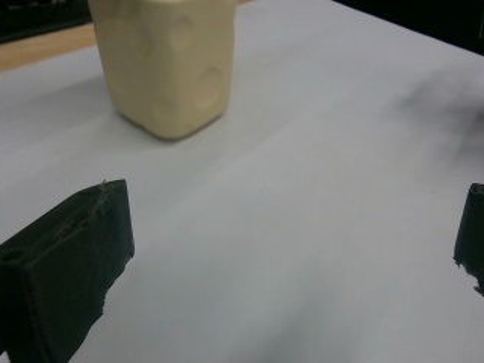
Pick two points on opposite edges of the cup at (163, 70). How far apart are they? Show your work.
Real size: about 9.8 cm
Opposite edges: (103, 70), (232, 70)
Size in the image = 232 - 103 = 129 px
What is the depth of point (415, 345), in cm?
17.9
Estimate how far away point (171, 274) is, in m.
0.189
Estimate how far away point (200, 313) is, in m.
0.176
